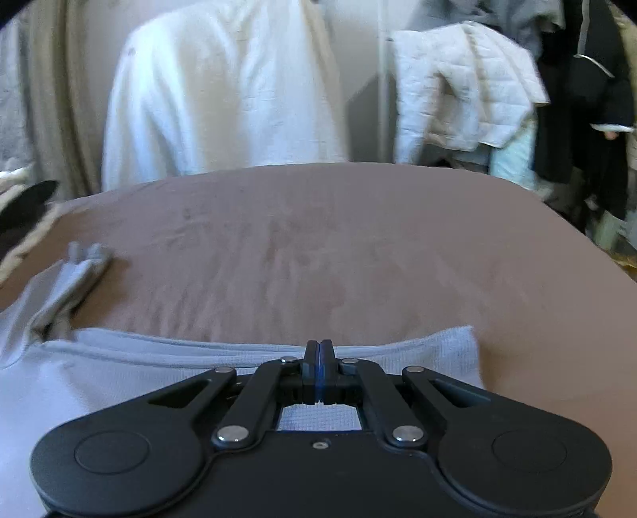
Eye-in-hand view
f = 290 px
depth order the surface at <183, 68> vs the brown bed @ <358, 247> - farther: The surface at <183, 68>.
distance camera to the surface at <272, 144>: 77.7 cm.
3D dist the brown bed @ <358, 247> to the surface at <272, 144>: 60.0 cm.
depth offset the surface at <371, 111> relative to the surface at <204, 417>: 86.3 cm.
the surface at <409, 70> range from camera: 73.2 cm.
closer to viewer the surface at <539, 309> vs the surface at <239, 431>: The surface at <239, 431>.
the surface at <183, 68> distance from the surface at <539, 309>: 93.4 cm.
